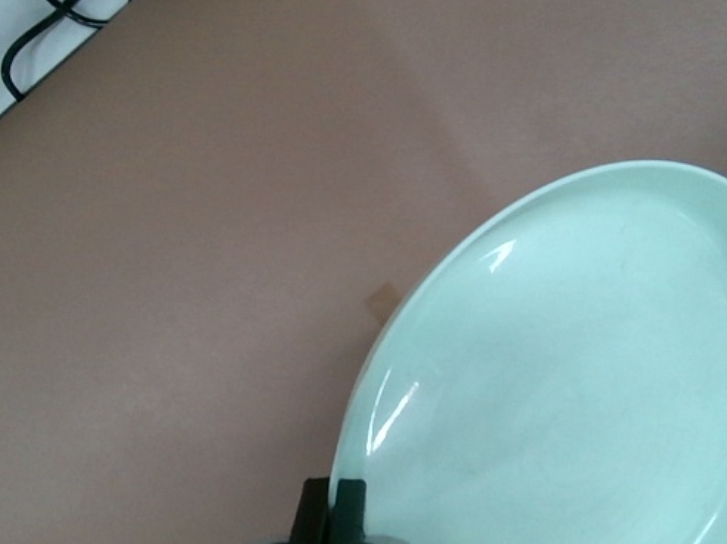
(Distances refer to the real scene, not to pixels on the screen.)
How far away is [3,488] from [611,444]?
0.52m

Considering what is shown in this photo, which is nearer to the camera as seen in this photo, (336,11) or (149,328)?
(336,11)

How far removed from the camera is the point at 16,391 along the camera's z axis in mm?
473

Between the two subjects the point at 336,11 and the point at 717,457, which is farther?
the point at 336,11

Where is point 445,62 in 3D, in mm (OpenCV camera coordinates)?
(53, -135, 371)

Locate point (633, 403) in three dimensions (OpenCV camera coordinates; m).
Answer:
(0.086, 0.042, 0.179)

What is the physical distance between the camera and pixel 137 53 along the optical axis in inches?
16.46

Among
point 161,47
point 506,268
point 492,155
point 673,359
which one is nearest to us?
point 506,268

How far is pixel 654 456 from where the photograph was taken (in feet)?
0.61

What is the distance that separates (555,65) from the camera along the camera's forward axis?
356 mm

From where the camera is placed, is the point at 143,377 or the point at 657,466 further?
the point at 143,377

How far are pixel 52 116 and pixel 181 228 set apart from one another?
0.444ft

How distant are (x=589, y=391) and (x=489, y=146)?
23.0 centimetres

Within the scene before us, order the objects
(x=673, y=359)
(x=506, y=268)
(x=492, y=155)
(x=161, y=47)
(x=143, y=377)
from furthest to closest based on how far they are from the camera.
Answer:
(x=143, y=377)
(x=161, y=47)
(x=492, y=155)
(x=673, y=359)
(x=506, y=268)

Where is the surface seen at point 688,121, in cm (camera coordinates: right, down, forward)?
(19.6, -9.1, 34.3)

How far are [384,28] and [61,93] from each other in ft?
0.82

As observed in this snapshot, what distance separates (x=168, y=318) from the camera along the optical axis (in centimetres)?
43.4

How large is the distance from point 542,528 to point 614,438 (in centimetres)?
3.7

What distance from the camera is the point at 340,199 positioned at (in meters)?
0.40

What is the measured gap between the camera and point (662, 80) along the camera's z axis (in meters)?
0.34

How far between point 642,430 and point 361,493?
9.8 centimetres

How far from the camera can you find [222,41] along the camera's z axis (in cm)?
40.3

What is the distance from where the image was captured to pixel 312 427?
41.7 cm
